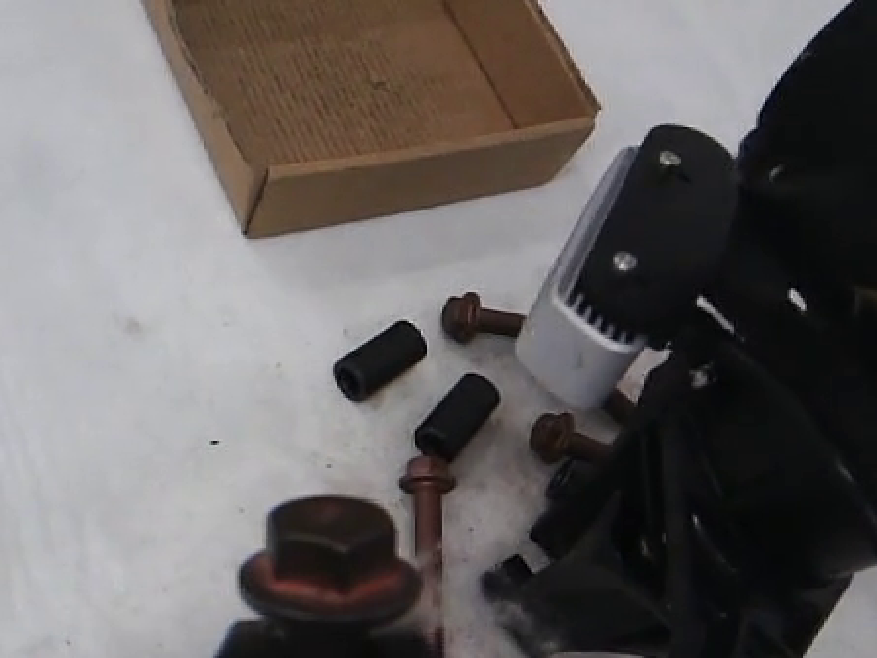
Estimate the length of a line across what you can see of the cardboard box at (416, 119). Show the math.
Physical span ≈ 16.9 cm
Opposite edges: (192, 119), (596, 119)
Span in pixels = 596 - 192 = 404 px
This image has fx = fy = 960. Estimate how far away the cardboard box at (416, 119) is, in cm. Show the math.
Distance from the camera = focal length · physical span / span in pixels = 960 · 16.9 / 404 = 40.2 cm
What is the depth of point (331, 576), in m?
0.105
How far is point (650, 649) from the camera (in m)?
0.274
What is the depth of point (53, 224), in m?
0.371
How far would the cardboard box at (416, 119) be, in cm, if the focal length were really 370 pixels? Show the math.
Distance from the camera = focal length · physical span / span in pixels = 370 · 16.9 / 404 = 15.5 cm
